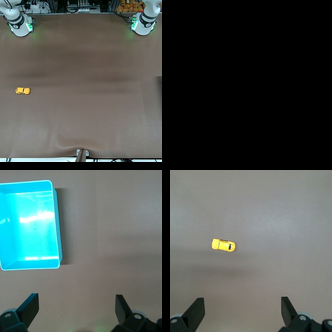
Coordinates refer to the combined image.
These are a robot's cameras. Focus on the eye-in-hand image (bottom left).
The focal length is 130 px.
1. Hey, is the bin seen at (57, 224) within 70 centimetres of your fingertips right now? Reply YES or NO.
YES
